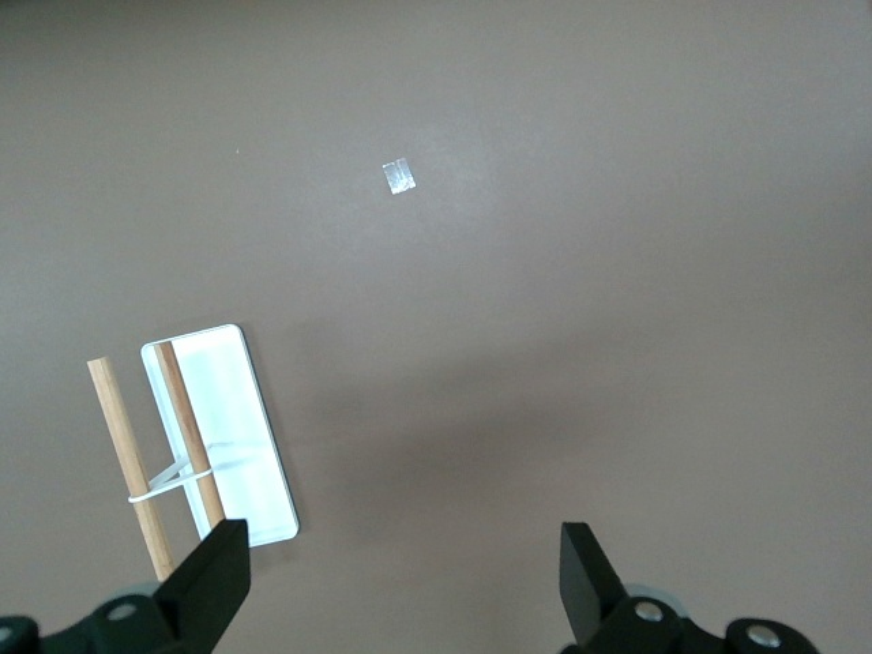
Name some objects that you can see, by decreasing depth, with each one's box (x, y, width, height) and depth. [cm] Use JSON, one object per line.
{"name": "white rectangular board", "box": [142, 324, 156, 222], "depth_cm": 54.5}
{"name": "small silver tape piece", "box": [383, 158, 33, 37], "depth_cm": 52.1}
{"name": "wooden stick", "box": [155, 341, 70, 188], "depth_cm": 44.2}
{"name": "white zip tie", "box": [128, 456, 85, 48], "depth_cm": 44.2}
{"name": "wooden stick", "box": [87, 357, 87, 223], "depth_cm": 41.9}

